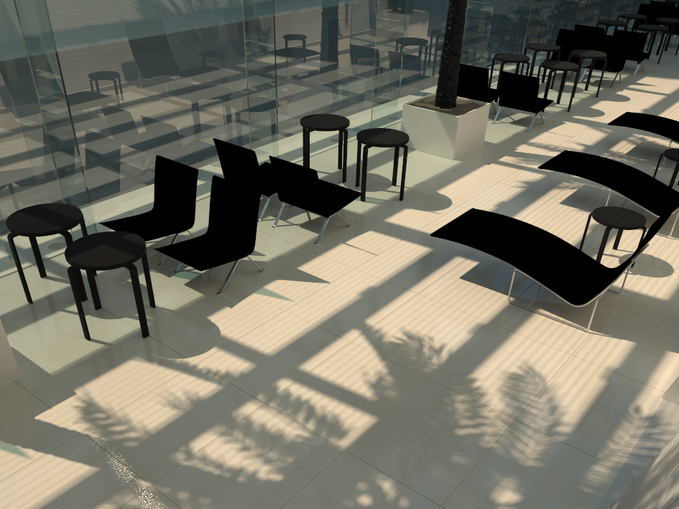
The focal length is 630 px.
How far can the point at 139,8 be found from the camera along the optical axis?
7.09 metres

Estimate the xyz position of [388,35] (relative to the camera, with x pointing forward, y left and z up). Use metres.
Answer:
(10.38, -0.74, 3.29)

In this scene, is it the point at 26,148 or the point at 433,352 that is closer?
the point at 433,352

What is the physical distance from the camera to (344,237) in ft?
25.0

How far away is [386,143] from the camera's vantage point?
8.24m

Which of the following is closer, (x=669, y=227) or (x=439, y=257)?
(x=439, y=257)

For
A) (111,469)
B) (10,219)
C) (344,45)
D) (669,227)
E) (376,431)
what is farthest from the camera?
(344,45)

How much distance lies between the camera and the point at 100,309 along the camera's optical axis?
19.9 feet

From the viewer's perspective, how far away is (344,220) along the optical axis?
7756 mm

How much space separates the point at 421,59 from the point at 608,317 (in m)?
6.94

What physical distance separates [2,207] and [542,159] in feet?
25.1

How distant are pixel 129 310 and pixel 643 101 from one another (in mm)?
11576

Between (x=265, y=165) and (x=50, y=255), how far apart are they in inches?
120

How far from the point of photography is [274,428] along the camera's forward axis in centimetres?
464

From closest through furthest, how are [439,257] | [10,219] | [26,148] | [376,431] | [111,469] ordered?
[111,469] < [376,431] < [10,219] < [26,148] < [439,257]

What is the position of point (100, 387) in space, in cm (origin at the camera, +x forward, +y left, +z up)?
(501, 197, -108)

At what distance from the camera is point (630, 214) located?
7.13m

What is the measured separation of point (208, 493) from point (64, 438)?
126 cm

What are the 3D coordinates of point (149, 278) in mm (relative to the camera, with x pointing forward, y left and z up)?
(5967, 1806, -229)

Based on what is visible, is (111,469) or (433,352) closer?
(111,469)

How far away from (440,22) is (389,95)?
6.88 ft

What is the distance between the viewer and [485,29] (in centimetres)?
1238

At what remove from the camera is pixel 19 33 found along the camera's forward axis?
20.2ft
